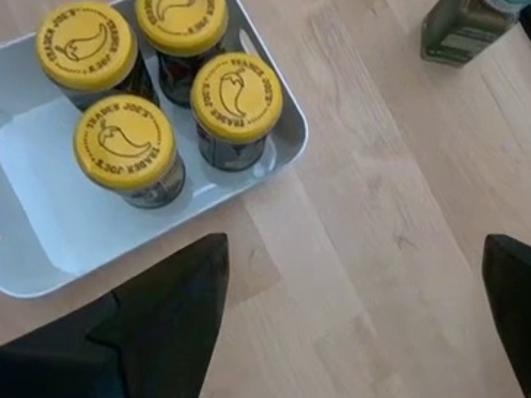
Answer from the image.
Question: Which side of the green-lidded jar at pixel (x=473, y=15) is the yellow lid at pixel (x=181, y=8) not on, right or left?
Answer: Right

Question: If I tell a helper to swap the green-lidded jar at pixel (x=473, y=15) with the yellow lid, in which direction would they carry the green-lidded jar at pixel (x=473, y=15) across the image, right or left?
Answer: Left

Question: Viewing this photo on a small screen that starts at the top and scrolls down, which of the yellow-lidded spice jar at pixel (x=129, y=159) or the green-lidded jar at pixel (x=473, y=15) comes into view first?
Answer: The green-lidded jar

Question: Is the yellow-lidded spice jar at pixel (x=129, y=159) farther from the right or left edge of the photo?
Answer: Right

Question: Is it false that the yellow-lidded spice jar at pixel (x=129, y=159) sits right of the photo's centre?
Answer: Yes

